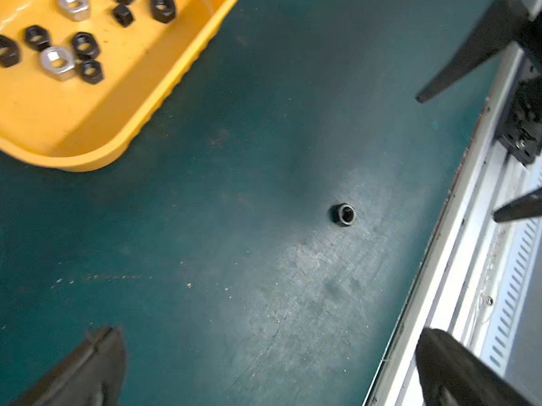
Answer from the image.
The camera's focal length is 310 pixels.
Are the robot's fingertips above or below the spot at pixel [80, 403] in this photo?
The robot's fingertips appear above the spot at pixel [80, 403] in the photo.
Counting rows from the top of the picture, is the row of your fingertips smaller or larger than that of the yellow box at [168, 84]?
The row number is larger for the fingertips.
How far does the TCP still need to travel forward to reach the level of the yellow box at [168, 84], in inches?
Approx. 6.9 in.
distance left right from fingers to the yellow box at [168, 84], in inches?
It's 3.0 in left.
